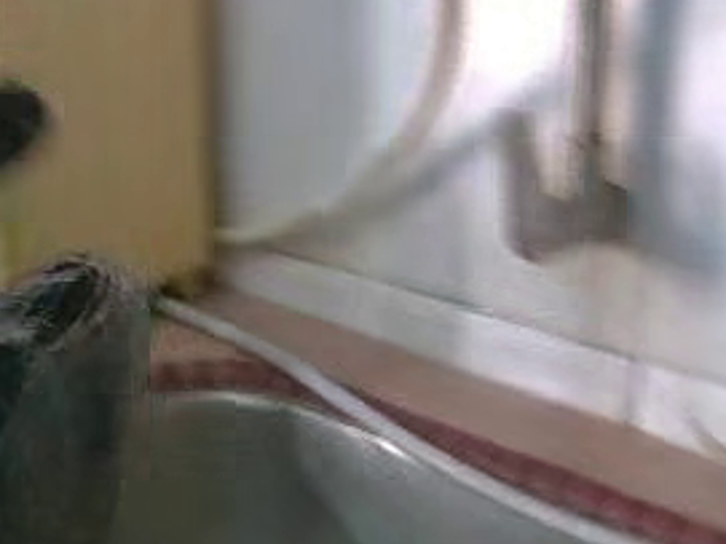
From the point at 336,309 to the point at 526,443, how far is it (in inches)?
7.53

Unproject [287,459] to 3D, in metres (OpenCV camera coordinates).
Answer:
(-0.041, 0.104, 0.606)

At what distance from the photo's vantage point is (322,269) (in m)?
0.70

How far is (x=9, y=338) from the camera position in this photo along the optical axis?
0.261 feet

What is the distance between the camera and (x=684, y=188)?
0.52 metres

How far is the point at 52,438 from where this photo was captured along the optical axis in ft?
0.26

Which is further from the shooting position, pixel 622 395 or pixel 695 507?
pixel 622 395

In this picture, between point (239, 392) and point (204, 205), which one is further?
point (204, 205)

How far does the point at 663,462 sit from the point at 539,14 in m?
0.23

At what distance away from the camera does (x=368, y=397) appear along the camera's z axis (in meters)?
0.59

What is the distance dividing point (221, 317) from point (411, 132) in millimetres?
190

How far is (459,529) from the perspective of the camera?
1.751ft

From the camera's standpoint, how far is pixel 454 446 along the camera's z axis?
541 millimetres

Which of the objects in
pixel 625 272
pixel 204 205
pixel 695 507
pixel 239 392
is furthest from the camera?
pixel 204 205

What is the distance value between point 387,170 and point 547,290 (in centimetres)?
12.3

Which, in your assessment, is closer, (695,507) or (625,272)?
(695,507)

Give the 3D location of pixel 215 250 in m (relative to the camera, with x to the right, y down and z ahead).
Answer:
(-0.101, -0.016, 0.753)

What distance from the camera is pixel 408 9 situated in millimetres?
609

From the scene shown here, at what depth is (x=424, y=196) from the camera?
2.058 ft

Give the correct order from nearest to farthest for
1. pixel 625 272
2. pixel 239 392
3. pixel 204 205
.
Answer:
pixel 625 272 < pixel 239 392 < pixel 204 205

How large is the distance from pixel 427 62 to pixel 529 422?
0.21 m

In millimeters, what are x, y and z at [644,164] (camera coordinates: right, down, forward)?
(140, -54, 527)

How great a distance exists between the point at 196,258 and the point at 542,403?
264mm
